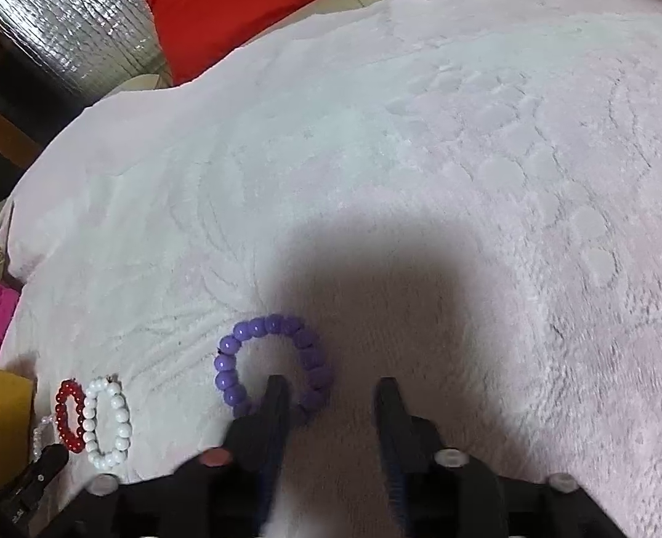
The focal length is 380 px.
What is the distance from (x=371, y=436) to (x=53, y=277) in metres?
0.483

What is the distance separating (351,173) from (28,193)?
67.9cm

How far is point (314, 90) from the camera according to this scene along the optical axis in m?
0.266

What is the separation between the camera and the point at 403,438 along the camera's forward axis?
0.087 m

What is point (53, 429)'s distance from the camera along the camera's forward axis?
254 mm

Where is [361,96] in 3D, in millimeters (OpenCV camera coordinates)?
(21, -115, 234)

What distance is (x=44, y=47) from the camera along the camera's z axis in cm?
65.8

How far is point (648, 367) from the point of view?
0.318 ft

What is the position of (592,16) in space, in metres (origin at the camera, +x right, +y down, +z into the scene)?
(0.187, -0.184, 0.177)

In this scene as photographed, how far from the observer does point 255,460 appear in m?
0.079

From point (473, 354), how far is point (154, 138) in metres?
0.431

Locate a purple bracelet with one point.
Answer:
[273, 364]

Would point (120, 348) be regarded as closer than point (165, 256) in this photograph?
Yes

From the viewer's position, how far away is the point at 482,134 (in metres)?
0.176

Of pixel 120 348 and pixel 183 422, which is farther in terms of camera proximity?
pixel 120 348

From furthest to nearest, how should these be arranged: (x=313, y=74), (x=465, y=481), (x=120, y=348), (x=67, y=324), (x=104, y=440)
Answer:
(x=67, y=324) > (x=313, y=74) > (x=120, y=348) > (x=104, y=440) > (x=465, y=481)

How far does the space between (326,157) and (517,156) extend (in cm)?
10.9

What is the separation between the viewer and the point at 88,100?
2.767 ft
